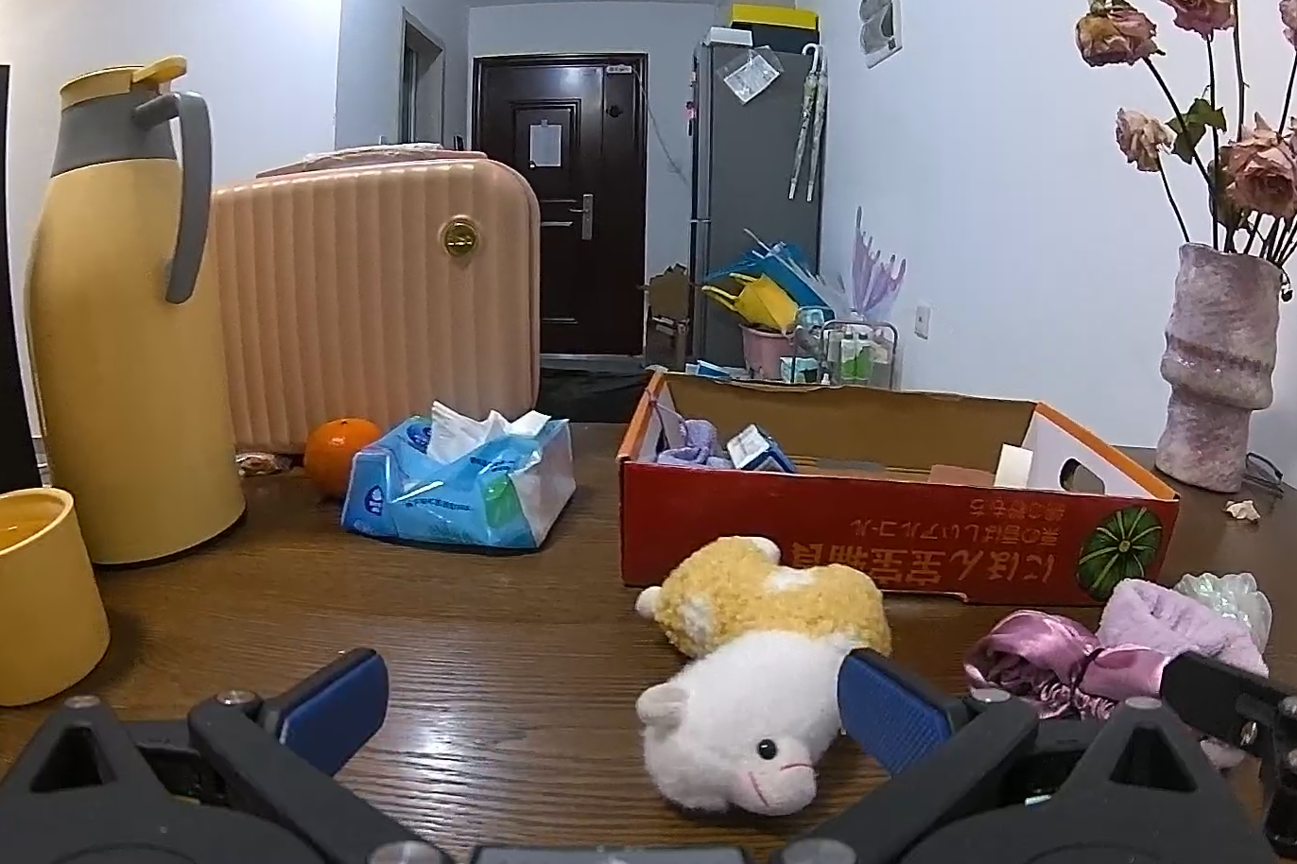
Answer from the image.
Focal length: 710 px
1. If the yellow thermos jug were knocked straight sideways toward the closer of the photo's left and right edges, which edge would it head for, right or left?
left
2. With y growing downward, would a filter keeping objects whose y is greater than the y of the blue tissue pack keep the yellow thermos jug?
no
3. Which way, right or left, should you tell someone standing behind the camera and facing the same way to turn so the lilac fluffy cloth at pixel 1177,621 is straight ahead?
right
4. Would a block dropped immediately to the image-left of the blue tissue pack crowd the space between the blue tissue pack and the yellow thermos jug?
yes
